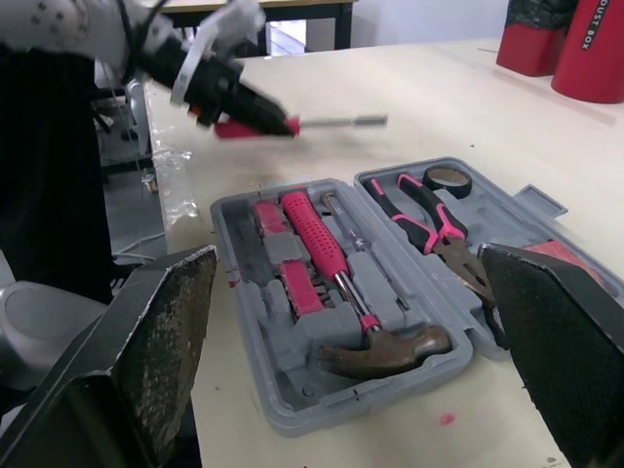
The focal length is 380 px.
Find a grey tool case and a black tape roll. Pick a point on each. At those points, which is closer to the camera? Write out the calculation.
Grey tool case: pixel (410, 290), depth ~ 24.4 cm
Black tape roll: pixel (447, 177), depth ~ 35.0 cm
Compare the depths: 24.4 < 35.0
Answer: grey tool case
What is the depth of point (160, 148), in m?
0.433
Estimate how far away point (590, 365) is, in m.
0.063
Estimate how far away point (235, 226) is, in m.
0.305
